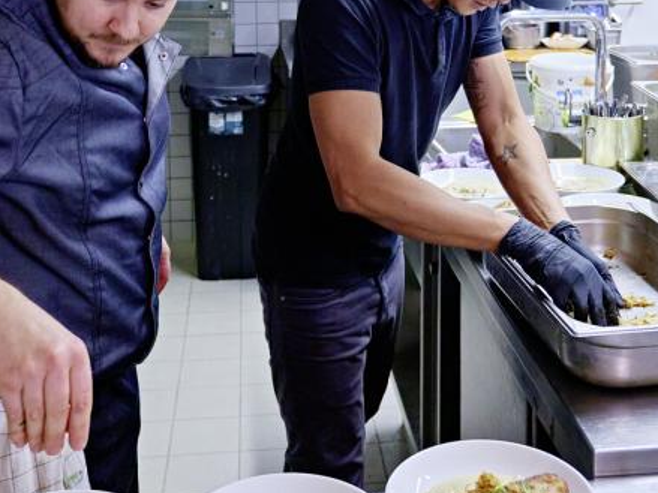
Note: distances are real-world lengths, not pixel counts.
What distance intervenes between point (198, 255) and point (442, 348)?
256 cm

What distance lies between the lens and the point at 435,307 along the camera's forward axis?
3192 mm

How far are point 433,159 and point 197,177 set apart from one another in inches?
81.9

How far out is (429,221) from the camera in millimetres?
2217

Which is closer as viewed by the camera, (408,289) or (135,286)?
(135,286)

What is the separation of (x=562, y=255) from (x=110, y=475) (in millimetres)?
910

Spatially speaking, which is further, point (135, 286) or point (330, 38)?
point (330, 38)

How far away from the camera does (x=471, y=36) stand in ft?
8.51

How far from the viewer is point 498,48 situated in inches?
107

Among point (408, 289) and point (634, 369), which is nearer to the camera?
point (634, 369)

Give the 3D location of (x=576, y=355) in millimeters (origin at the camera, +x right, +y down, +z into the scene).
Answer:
(384, 170, 1814)

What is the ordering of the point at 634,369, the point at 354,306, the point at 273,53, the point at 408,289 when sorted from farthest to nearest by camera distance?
the point at 273,53, the point at 408,289, the point at 354,306, the point at 634,369

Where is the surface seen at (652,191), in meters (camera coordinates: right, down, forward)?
(0.77, -0.13, 2.78)

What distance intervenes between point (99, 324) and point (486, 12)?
1207mm

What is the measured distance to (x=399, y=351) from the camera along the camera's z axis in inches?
161

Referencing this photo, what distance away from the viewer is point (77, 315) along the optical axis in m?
1.85

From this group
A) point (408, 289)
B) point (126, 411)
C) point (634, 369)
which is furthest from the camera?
point (408, 289)

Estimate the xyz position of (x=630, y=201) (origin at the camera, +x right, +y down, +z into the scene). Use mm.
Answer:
(676, -101, 2626)

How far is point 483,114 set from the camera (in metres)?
2.73

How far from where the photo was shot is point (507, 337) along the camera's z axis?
7.26ft

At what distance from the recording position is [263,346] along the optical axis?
4700mm

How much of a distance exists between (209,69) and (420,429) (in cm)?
275

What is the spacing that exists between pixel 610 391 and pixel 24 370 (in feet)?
3.23
